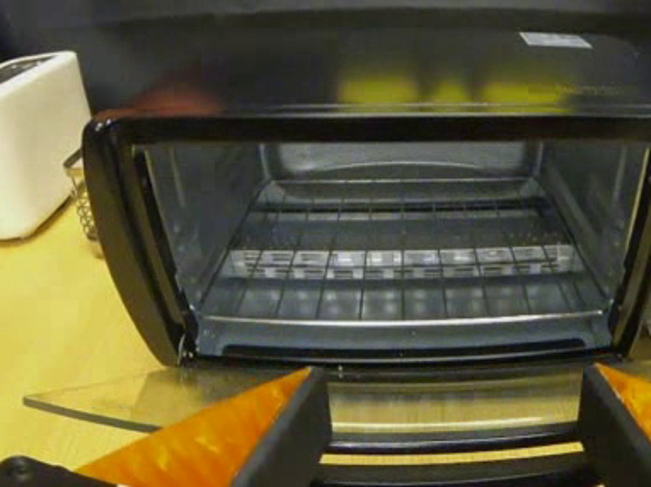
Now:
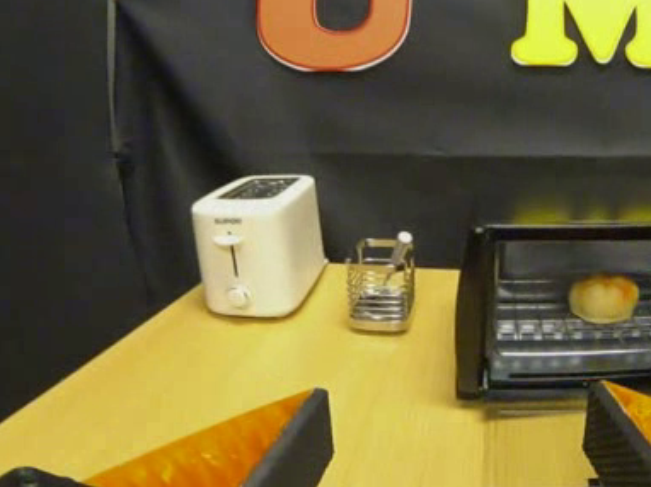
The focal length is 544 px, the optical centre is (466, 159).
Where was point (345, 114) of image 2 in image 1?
out of view
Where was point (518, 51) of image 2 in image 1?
out of view
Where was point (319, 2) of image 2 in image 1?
out of view
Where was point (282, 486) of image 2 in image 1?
on the gripper
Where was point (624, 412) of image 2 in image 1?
on the gripper
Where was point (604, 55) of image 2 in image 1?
out of view
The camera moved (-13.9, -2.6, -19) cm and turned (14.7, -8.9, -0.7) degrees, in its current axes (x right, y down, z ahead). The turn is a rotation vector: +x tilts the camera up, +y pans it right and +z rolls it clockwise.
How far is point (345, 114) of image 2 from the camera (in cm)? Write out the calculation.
Same point in image 1: out of view, so can't triangulate
Estimated depth ≈ 88.5 cm
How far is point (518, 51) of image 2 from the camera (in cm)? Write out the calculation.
Same point in image 1: out of view, so can't triangulate
Estimated depth ≈ 88.2 cm
